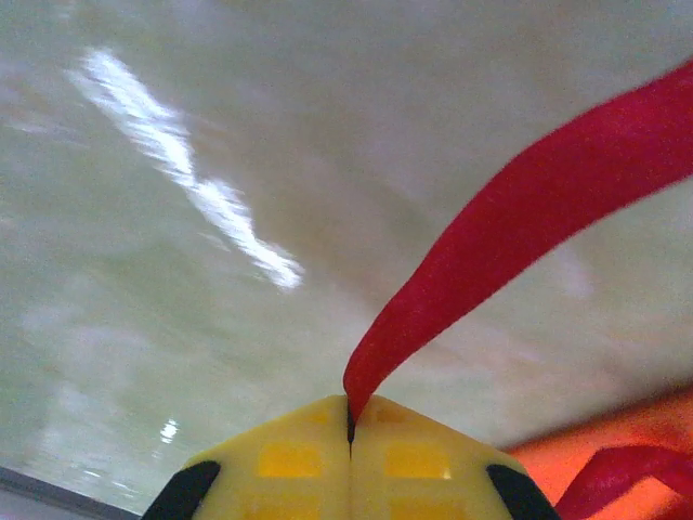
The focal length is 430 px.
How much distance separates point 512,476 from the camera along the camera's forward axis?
0.06 metres

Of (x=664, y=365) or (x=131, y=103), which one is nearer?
(x=131, y=103)

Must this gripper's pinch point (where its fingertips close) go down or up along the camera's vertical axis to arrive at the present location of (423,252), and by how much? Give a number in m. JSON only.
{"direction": "up", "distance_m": 0.031}

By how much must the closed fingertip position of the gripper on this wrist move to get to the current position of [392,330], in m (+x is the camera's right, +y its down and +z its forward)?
(0.011, -0.011, 0.017)

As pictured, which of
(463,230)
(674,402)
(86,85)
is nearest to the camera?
(86,85)

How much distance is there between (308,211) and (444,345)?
0.06 metres

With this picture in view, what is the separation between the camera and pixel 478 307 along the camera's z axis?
0.375 feet

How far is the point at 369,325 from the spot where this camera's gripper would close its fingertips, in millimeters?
23

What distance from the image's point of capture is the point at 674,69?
0.08 m

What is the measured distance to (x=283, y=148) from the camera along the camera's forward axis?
8.0 centimetres

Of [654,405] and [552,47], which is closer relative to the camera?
[552,47]

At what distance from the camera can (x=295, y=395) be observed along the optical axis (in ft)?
0.44

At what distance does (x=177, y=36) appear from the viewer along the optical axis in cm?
6.6

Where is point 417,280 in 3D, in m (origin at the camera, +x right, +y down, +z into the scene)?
(0.017, 0.005, 0.105)

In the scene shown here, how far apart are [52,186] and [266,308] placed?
52 millimetres

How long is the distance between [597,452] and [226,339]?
0.500 feet

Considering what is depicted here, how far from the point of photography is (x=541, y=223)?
97 millimetres

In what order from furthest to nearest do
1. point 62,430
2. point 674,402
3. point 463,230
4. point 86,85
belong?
point 674,402 → point 62,430 → point 463,230 → point 86,85

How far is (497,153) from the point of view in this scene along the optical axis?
0.09m

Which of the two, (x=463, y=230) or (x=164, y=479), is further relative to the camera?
(x=164, y=479)

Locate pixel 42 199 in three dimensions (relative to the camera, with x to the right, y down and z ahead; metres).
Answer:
(-0.059, -0.012, 0.082)

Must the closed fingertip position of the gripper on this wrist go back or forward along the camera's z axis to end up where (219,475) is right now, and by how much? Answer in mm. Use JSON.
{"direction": "back", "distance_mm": 34}

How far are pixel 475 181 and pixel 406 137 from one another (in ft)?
0.06

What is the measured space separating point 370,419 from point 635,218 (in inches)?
3.06

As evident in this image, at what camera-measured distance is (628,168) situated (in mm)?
90

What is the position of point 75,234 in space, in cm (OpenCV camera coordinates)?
(-5.6, -0.5, 8.8)

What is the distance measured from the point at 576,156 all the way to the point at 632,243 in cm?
3.4
